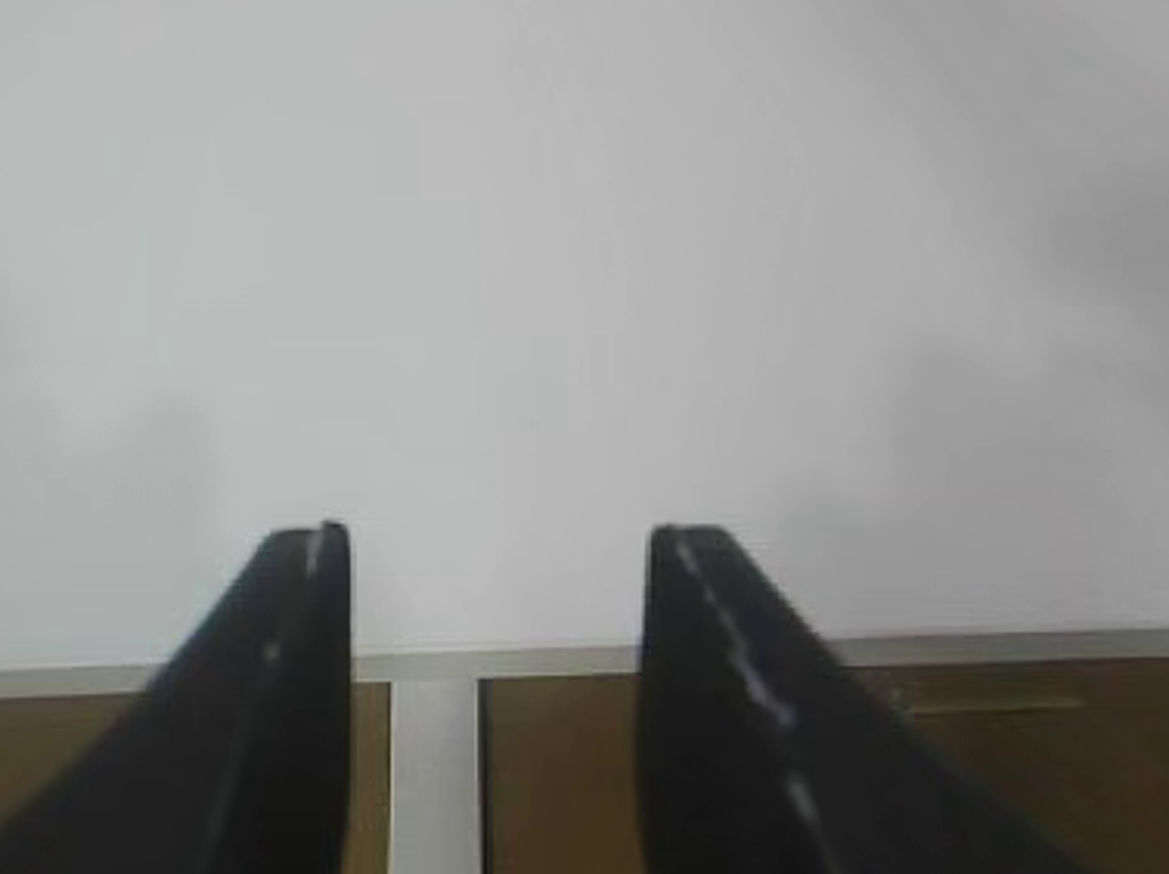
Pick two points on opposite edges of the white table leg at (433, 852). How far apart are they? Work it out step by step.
True size: about 6.0 cm
Opposite edges: (392, 852), (479, 852)
Size in pixels = 479 - 392 = 87 px
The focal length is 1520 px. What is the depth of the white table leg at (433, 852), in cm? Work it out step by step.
Distance from the camera = focal length * true size / size in pixels = 1520 * 6.0 / 87 = 104.8 cm
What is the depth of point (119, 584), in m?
0.348
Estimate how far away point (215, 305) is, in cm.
39.3
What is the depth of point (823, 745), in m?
0.085
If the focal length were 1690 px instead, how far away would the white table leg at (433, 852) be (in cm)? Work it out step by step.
Distance from the camera = focal length * true size / size in pixels = 1690 * 6.0 / 87 = 116.6 cm
